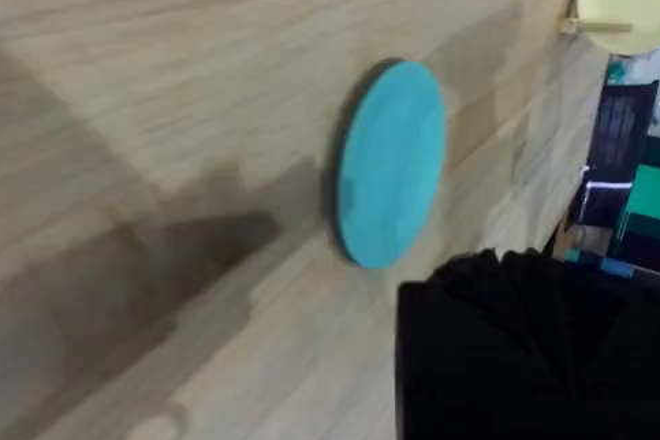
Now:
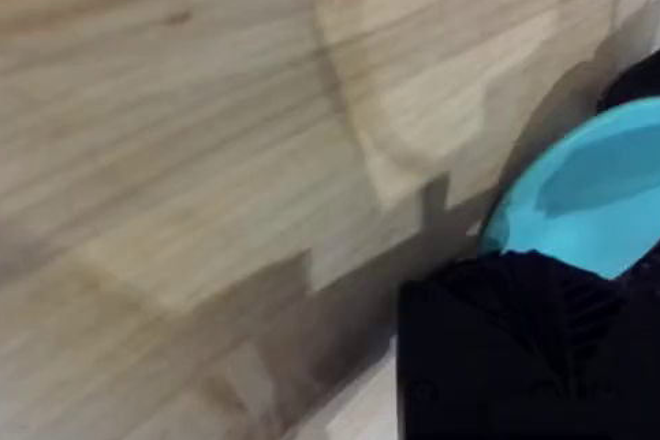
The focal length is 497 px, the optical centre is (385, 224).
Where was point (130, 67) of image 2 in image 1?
out of view
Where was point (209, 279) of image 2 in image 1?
[104, 110]
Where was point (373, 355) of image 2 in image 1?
[262, 254]
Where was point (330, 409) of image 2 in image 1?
[226, 294]
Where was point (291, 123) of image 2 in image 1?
[159, 3]
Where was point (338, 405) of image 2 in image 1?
[233, 293]
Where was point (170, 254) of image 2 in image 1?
[73, 75]
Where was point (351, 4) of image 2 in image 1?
out of view
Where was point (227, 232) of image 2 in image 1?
[116, 74]
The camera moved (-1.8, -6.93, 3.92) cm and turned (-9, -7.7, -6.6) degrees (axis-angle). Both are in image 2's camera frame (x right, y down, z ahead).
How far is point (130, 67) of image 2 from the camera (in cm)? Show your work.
In image 1: out of view, so can't triangulate
Estimated depth ≈ 6.7 cm
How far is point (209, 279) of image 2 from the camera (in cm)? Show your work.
In image 1: (104, 110)
Lens distortion: small
Corrected for the turn = (104, 110) rotated by (9, 7.7, 6.6) degrees = (193, 6)
Disparity in y = 6 − 279 = -273 px
Pixels from centre = 6 − 224 = -218 px
Depth = (focal length × move down − pixels from centre × move ahead) ÷ disparity = (497 × (-6.93) − (-218) × 3.92) ÷ (-273) = (-3444.21 − (-854.56)) ÷ (-273) = -2589.65 ÷ (-273) = 9.5 cm
